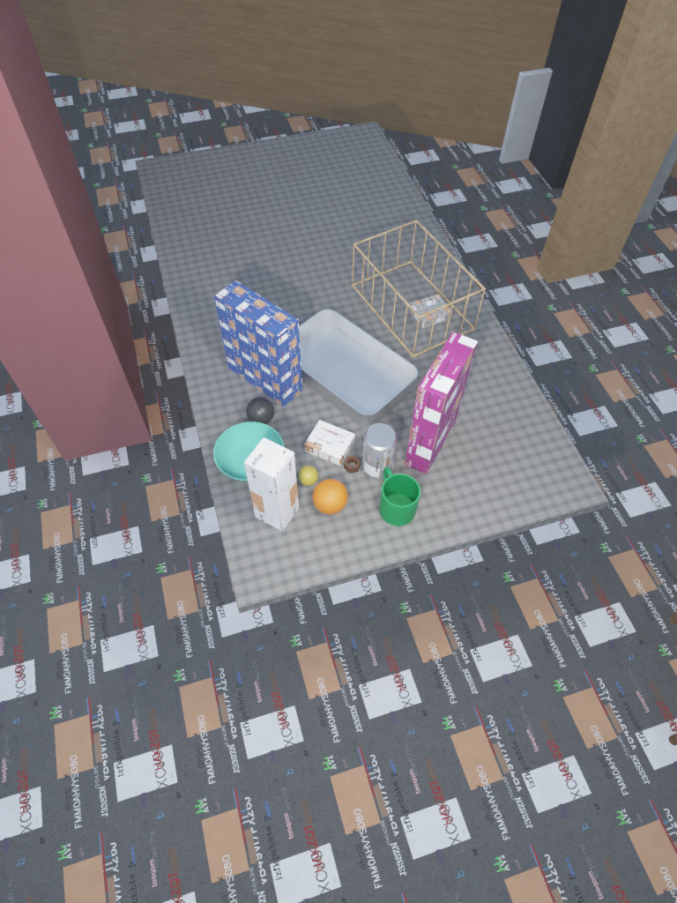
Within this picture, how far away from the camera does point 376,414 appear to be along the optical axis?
4.665ft

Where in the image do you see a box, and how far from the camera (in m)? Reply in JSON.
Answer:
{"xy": [330, 443], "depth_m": 1.390}

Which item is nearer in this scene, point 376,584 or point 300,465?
point 300,465

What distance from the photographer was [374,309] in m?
1.646

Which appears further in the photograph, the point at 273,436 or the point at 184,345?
the point at 184,345

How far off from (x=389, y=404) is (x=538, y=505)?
385 millimetres

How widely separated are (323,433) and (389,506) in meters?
0.242

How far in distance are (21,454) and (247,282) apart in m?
1.296

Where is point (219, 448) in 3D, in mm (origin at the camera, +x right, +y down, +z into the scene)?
(-253, -7, 1379)

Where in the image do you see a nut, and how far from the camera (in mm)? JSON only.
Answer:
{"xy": [352, 460], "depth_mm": 1393}

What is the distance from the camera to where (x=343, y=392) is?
4.922ft

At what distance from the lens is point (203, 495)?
7.738 feet

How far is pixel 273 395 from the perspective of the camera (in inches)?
58.08

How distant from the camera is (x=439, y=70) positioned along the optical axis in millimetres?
3349

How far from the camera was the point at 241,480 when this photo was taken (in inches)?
52.07

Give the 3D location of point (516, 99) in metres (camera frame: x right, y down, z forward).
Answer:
(0.886, -1.757, 3.224)

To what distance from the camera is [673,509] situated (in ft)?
7.698

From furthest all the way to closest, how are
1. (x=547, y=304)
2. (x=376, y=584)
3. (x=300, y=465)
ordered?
(x=547, y=304) → (x=376, y=584) → (x=300, y=465)

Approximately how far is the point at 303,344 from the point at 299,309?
122 millimetres
